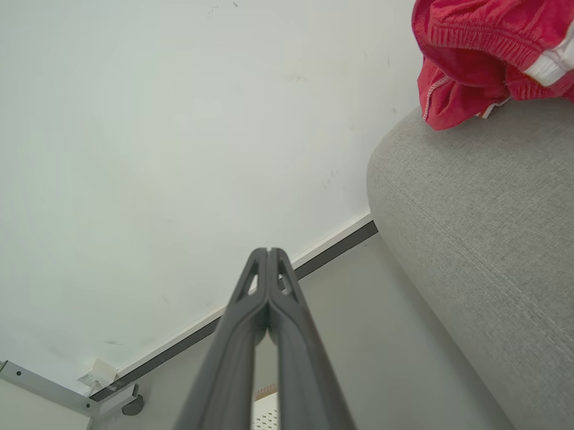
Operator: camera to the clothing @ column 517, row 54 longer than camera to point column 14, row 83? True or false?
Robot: false
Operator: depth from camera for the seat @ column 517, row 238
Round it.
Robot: about 21 centimetres
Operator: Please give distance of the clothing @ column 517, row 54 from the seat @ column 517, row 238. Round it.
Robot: about 12 centimetres
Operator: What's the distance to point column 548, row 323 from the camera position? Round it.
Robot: about 17 centimetres
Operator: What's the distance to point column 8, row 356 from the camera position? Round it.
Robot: about 85 centimetres
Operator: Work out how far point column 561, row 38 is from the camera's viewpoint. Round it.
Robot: about 17 centimetres
